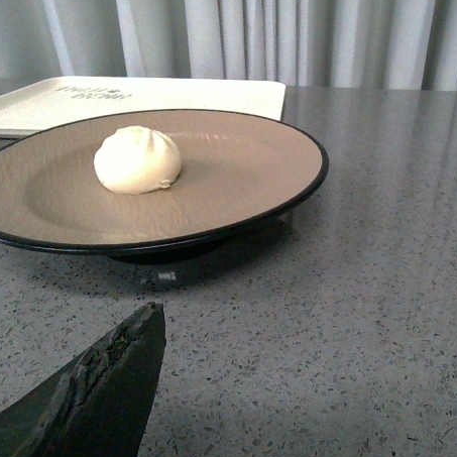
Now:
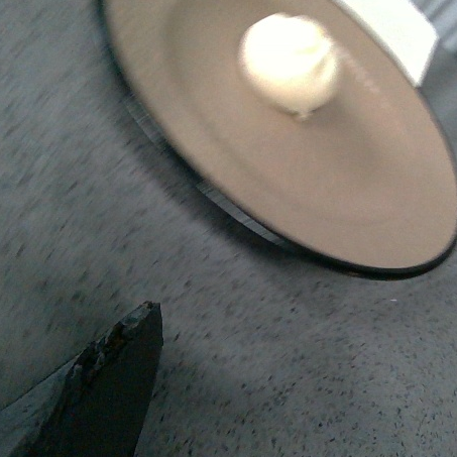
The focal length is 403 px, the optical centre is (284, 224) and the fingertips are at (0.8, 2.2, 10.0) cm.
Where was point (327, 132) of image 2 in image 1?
[200, 183]
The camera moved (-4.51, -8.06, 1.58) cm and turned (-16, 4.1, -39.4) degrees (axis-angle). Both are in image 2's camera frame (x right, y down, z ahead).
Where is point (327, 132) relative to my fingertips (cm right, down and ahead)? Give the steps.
Match in image 1: (200, 183)
Lens distortion: small
With the camera's turn undone = (200, 183) rotated by (16, -4.1, 39.4) degrees = (253, 10)
Shift in y = 10 - 132 = -122 px
Pixels from centre = 10 - 224 = -214 px
Depth = (focal length × move down - pixels from centre × move ahead) / shift = (403 × (-8.06) - (-214) × 1.58) / (-122) = (-3248.18 - (-338.12)) / (-122) = -2910.06 / (-122) = 23.9 cm
Right of the camera = (x - centre x) × depth / focal length = (327 - 284) × 23.9 / 403 = 2.6 cm
Down from the camera = (y - centre y) × depth / focal length = (132 - 224) × 23.9 / 403 = -5.5 cm
Offset = (right, down, depth) - fingertips = (2.6, -5.5, 23.9) - (0.8, 2.2, 10.0) = (1.8, -7.7, 13.9) cm
Would closing now pinch that exact spot? no
